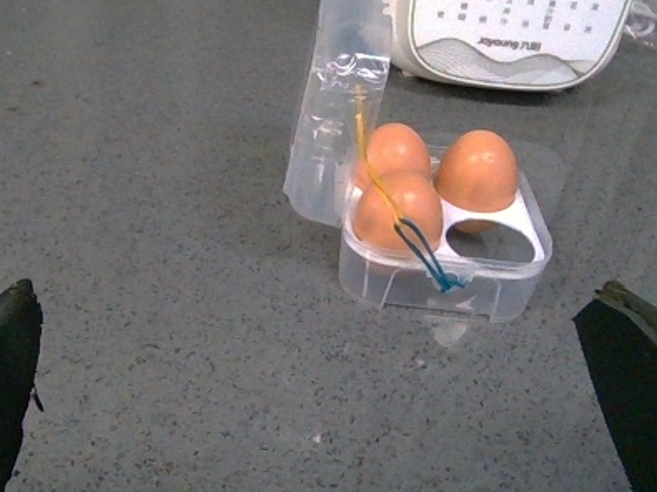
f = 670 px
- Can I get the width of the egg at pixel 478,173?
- roughly 40 mm
